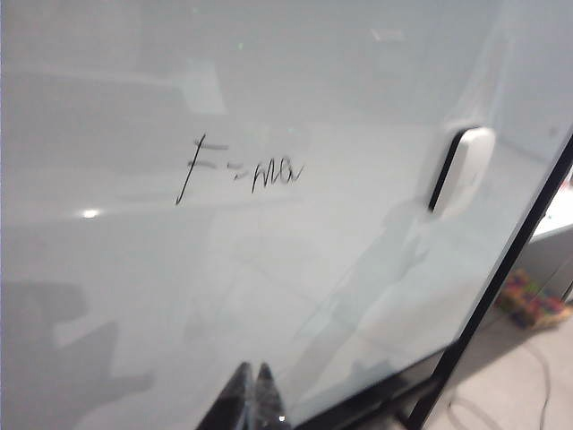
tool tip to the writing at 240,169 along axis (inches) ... 9.7
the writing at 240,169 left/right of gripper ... left
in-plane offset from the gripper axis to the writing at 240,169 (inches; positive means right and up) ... (-1.5, -2.0)
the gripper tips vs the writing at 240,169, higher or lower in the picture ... lower
